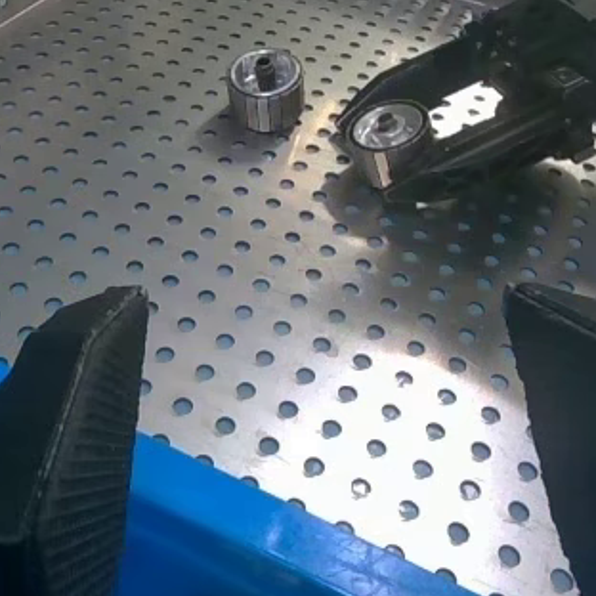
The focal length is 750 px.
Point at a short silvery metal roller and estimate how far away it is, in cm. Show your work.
Location: (268, 77)
Edges: (265, 48), (265, 132)
Span in pixels = 132 - 48 = 84 px
Actual span ≈ 3.7 cm
Distance = focal length · actual span / span in pixels = 750 · 3.7 / 84 = 33.0 cm
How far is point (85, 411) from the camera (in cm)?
7.7
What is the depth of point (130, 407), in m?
0.10
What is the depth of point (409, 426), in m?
0.23
